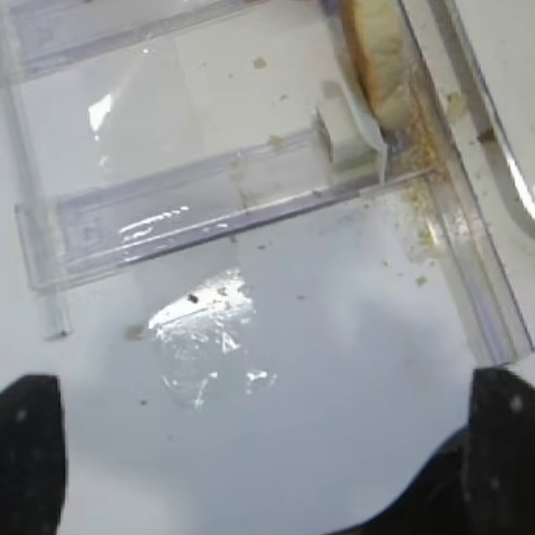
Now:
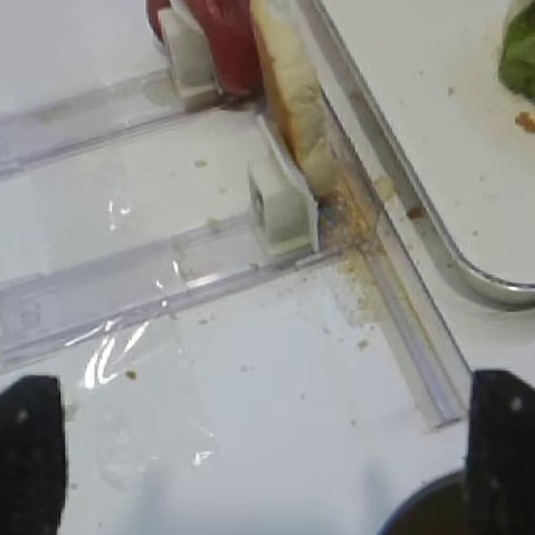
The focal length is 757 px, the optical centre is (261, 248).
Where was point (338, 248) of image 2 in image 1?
[404, 178]
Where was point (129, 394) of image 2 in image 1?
[191, 316]
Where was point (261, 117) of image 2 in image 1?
[327, 7]
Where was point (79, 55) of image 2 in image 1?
out of view
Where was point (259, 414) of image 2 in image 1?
[316, 346]
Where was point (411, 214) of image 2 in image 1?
[482, 138]
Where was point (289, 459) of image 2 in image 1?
[343, 392]
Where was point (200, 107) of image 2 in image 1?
out of view
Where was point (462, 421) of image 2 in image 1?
[512, 365]
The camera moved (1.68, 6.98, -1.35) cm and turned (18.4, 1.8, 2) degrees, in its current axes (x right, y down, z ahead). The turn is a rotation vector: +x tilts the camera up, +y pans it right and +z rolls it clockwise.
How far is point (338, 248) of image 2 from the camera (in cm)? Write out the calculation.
Match in image 1: (404, 178)
Lens distortion: small
Without the rotation = (404, 178) rotated by (-18.4, -1.8, -2) degrees = (384, 419)
Shift in y = 419 - 248 = 171 px
Pixels from centre = 419 - 248 = 171 px
Depth = (focal length * move down - pixels from centre * move ahead) / shift = (757 * 6.98 - 171 * (-1.35)) / 171 = (5283.86 - (-230.85)) / 171 = 5514.71 / 171 = 32.2 cm
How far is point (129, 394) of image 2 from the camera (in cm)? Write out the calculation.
Match in image 1: (191, 316)
Lens distortion: small
Without the rotation = (191, 316) rotated by (-18.4, -1.8, -2) degrees = (167, 582)
Shift in y = 582 - 394 = 188 px
Pixels from centre = 582 - 248 = 334 px
Depth = (focal length * move down - pixels from centre * move ahead) / shift = (757 * 6.98 - 334 * (-1.35)) / 188 = (5283.86 - (-450.9)) / 188 = 5734.76 / 188 = 30.5 cm
